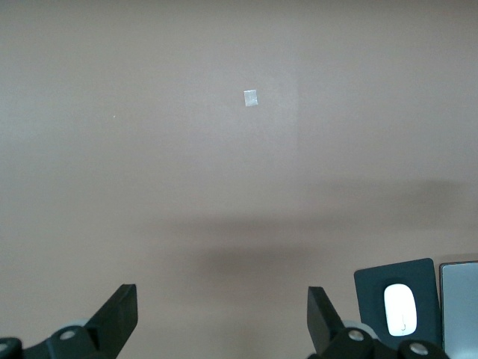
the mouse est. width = 60 mm
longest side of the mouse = 111 mm
